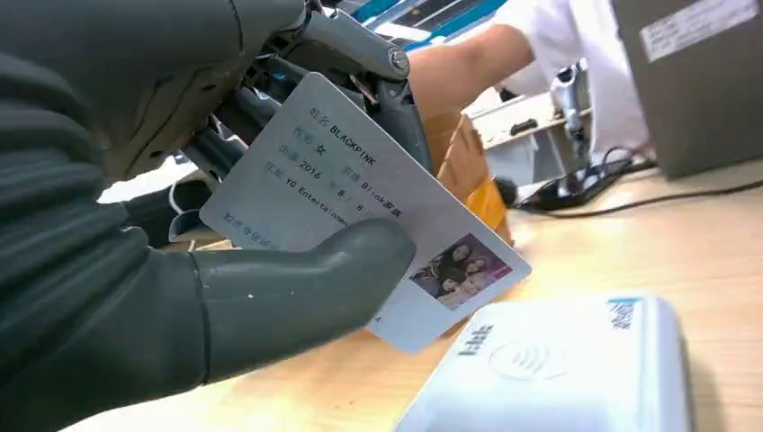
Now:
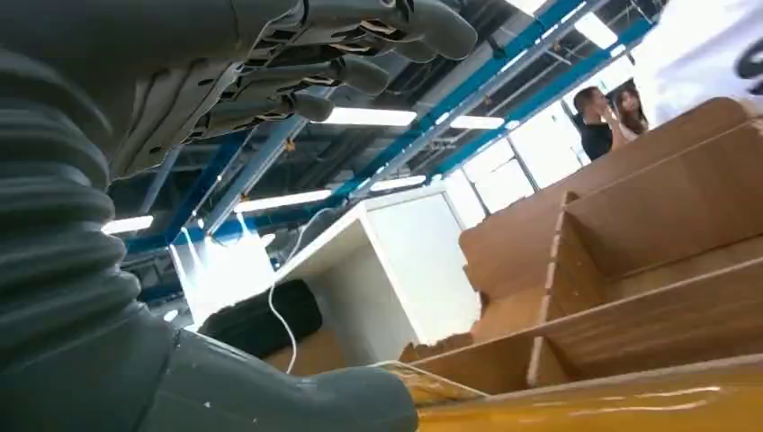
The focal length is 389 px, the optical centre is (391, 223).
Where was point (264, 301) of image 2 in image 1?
[149, 201]
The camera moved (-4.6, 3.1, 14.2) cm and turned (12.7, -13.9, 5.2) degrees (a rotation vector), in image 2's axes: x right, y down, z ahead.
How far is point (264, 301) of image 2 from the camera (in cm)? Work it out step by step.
In image 1: (149, 201)
Lens distortion: small
Without the rotation = (149, 201) rotated by (-12.7, 13.9, -5.2) degrees = (265, 302)
Shift in x = 265 − 264 = 1 px, too small to triangulate
Estimated depth ≈ 82.9 cm
